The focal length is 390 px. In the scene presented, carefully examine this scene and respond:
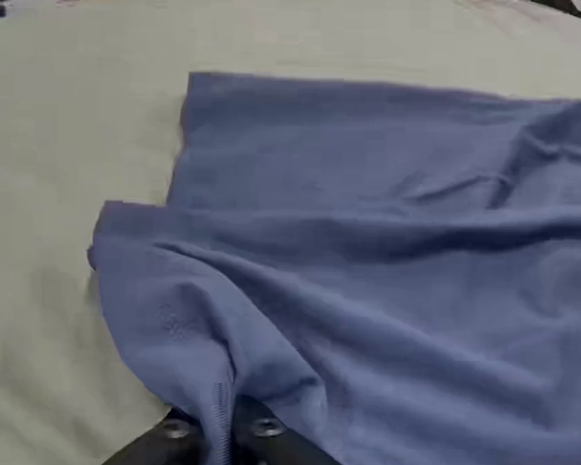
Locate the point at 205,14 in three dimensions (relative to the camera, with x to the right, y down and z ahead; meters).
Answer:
(-0.116, -0.329, 0.522)

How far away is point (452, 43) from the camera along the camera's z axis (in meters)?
0.464

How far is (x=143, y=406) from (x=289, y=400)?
5.8cm

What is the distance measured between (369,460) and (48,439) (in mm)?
129

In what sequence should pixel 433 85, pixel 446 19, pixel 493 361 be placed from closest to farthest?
pixel 493 361, pixel 433 85, pixel 446 19

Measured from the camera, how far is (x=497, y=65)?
1.386 ft

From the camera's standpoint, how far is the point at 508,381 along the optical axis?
15.7cm

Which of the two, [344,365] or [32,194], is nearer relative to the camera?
[344,365]

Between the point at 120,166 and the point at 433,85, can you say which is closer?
the point at 120,166

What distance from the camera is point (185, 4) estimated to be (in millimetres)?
579

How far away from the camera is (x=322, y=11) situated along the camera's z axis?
53.8 centimetres

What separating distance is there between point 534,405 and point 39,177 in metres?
0.319

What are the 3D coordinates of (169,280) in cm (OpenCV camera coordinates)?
(-5.4, 2.2, 16.9)

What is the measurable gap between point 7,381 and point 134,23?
20.96 inches

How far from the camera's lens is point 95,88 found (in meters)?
0.327

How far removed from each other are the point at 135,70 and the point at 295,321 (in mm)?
317

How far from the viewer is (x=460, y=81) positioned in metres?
0.371

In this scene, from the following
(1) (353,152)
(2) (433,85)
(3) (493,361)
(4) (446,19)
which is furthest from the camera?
(4) (446,19)

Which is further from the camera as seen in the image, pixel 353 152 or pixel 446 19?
pixel 446 19

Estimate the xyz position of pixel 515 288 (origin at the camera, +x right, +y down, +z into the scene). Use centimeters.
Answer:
(12.7, 3.1, 20.0)

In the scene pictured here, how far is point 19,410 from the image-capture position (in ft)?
0.417

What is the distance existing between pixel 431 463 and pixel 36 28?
77.3 centimetres

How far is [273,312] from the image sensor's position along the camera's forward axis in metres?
0.179
